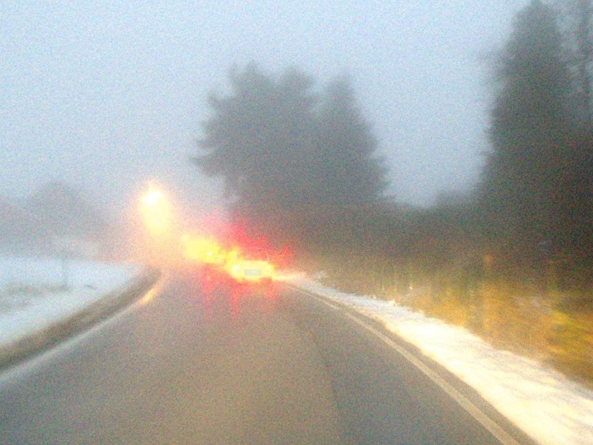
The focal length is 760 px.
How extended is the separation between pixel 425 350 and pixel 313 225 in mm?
23706

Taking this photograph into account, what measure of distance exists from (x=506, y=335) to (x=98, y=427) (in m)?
6.69

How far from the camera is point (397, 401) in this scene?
7.39 m

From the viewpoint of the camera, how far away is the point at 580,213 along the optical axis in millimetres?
8407

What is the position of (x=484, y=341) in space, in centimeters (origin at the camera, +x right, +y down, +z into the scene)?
(293, 176, 1169)

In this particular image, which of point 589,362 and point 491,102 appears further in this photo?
point 491,102

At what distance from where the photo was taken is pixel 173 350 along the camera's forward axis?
36.1 feet

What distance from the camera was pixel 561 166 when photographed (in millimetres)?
9332

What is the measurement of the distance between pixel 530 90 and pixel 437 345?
4.86 meters

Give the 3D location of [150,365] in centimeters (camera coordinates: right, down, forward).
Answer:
(-184, 172, 981)

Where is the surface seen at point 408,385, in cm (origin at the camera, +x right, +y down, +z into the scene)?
(118, 164, 798)

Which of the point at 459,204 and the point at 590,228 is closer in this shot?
the point at 590,228

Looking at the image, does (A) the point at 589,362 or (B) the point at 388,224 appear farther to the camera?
(B) the point at 388,224

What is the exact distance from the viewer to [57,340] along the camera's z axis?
12.6m

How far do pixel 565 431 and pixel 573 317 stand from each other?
2675 millimetres

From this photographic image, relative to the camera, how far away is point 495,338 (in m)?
11.5

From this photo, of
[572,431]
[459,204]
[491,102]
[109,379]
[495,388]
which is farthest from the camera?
[459,204]

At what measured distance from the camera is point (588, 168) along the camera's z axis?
8342mm

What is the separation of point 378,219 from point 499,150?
18433 millimetres

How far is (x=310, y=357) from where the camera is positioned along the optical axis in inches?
392

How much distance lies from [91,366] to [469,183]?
7.04m

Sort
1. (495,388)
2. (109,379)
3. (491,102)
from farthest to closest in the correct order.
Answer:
(491,102) > (109,379) > (495,388)

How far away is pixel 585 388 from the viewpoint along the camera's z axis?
7.95 metres
